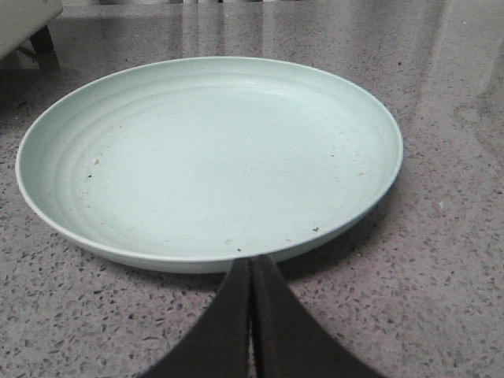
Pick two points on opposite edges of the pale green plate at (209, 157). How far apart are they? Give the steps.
Physical size ~ 18.3 cm
Edge pixels: (16, 171), (401, 158)
Size in the image = sqrt((401 - 16)**2 + (171 - 158)**2) = 385 px
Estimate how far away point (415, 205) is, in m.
0.20
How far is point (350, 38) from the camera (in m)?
0.41
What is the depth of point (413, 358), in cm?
13.9
